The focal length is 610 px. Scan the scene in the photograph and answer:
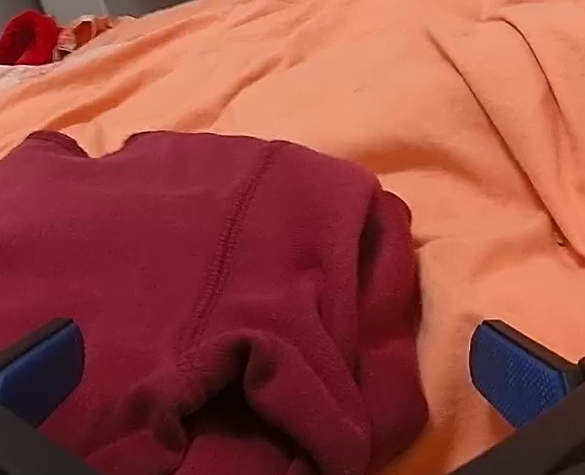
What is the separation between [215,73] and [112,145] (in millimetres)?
104

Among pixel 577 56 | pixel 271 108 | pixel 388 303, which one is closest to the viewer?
pixel 388 303

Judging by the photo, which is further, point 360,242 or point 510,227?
point 510,227

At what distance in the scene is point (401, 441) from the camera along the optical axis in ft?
0.505

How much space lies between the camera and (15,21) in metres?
1.305

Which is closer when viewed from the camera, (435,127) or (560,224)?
(560,224)

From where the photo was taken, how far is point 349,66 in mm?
374

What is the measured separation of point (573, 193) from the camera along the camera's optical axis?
0.228 meters

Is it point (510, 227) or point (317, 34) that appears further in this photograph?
point (317, 34)

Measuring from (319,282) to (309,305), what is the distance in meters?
0.014

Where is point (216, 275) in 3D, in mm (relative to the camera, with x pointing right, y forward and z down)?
(-24, 193, 12)

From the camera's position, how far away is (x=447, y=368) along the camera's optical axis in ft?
0.566

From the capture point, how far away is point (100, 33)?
137.6 cm

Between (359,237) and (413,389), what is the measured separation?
0.183ft

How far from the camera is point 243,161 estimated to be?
0.245m

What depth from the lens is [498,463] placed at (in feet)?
0.226

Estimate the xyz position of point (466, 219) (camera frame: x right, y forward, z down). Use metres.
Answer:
(0.073, 0.248, -0.007)

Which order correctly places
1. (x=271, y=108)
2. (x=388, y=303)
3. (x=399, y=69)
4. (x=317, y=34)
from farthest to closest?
(x=317, y=34)
(x=271, y=108)
(x=399, y=69)
(x=388, y=303)

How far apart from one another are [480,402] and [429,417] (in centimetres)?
1.5

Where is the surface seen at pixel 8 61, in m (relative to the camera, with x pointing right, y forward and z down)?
(-0.701, 1.337, -0.423)

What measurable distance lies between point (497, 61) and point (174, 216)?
17.3 centimetres

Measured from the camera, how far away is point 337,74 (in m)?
0.372

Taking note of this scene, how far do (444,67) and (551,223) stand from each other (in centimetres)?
11.6
